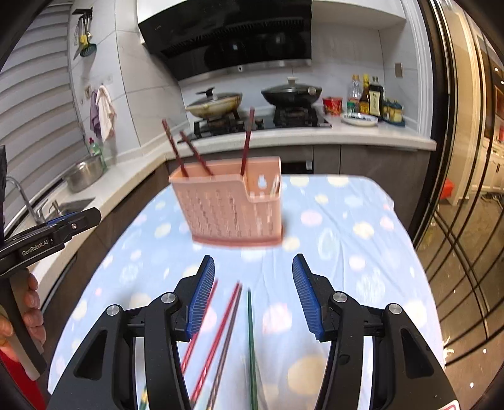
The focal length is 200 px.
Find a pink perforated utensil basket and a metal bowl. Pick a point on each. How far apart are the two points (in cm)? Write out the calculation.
Pink perforated utensil basket: at (228, 208), depth ≈ 31.5 cm
Metal bowl: at (90, 175), depth ≈ 71.0 cm
Gap across the image ≈ 79.4 cm
Depth gap = 71.0 − 31.5 = 39.5 cm
Distance = √(gap across the image² + depth gap²) = √(79.4² + 39.5²) = 88.7 cm
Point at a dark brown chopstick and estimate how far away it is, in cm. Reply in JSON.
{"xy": [247, 134], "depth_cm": 30.8}
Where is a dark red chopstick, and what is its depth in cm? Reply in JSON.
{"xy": [182, 134], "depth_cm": 31.1}
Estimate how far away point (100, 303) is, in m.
0.269
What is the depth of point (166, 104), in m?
1.008
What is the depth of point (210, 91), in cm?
89.8
